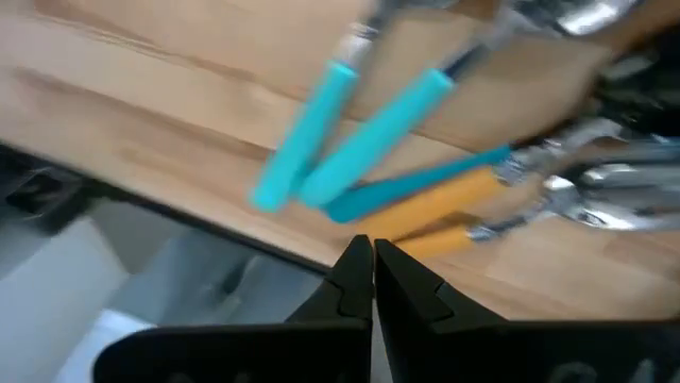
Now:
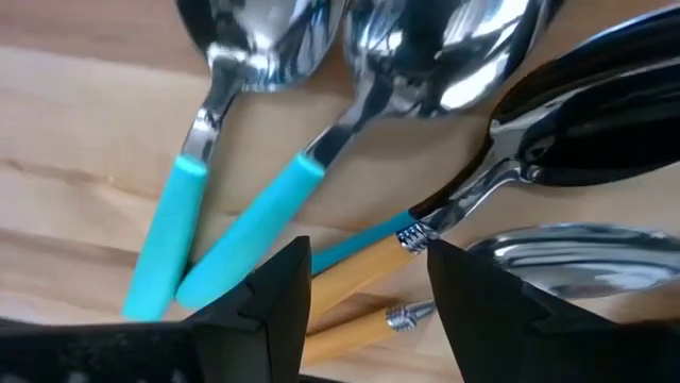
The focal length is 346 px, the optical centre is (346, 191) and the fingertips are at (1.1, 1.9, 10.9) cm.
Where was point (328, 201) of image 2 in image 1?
[446, 118]
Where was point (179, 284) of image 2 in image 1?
[301, 183]
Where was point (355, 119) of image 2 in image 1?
[493, 35]
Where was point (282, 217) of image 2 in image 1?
[403, 129]
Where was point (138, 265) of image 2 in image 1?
[270, 161]
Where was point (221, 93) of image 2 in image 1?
[383, 3]
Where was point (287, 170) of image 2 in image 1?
[419, 83]
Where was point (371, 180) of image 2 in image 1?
[487, 98]
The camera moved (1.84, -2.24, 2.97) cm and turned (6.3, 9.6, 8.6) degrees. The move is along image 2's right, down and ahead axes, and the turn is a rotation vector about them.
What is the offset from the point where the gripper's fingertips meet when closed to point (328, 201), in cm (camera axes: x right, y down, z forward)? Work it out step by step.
Same point in image 1: (446, 118)
Lens distortion: small
Without the rotation = (446, 118) rotated by (-6.3, -9.6, -8.6) degrees = (376, 149)
Parallax in y = 149 - 201 = -52 px
Pixels from centre = 149 - 191 = -42 px
Depth = (focal length · move down - pixels from centre · move ahead) / parallax = (346 · (-2.24) - (-42) · 2.97) / (-52) = (-775.04 - (-124.74)) / (-52) = -650.3 / (-52) = 12.5 cm
Right of the camera = (x - centre x) · depth / focal length = (328 - 346) · 12.5 / 346 = -0.7 cm
Down from the camera = (y - centre y) · depth / focal length = (201 - 191) · 12.5 / 346 = 0.4 cm
From the fingertips = (right, down, depth) - fingertips = (-0.7, 0.4, 12.5) - (1.1, 1.9, 10.9) = (-1.8, -1.5, 1.6) cm
If I closed now, would that point be between the fingertips? no
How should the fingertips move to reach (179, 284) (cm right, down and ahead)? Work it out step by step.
Same point in image 1: (301, 183)
Lens distortion: small
Without the rotation = (301, 183) rotated by (-6.3, -9.6, -8.6) degrees = (242, 233)
Parallax in x = 242 - 179 = 63 px
Pixels from centre = 242 - 346 = -104 px
Depth = (focal length · move right - pixels from centre · move ahead) / parallax = (346 · 1.84 - (-104) · 2.97) / 63 = (636.64 - (-308.88)) / 63 = 945.52 / 63 = 15.0 cm
Right of the camera ≈ -7.4 cm
Down from the camera ≈ 4.1 cm
From the fingertips = (right, down, depth) - fingertips = (-7.4, 4.1, 15.0) - (1.1, 1.9, 10.9) = (-8.5, 2.2, 4.1) cm
If I closed now, would that point be between the fingertips? no
